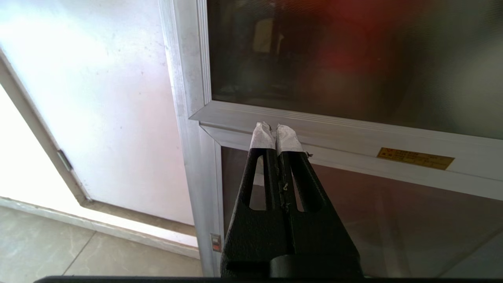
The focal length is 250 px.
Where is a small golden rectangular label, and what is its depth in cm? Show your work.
Location: (415, 157)
Opposite edges: (378, 153), (450, 164)
Size in the image = √((450 - 378)² + (164 - 153)²) = 73 px
Physical size ≈ 8.7 cm
Depth = focal length · physical size / size in the image = 250 · 8.7 / 73 = 29.8 cm
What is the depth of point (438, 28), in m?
0.257
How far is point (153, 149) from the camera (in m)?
0.772
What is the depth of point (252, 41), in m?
0.289
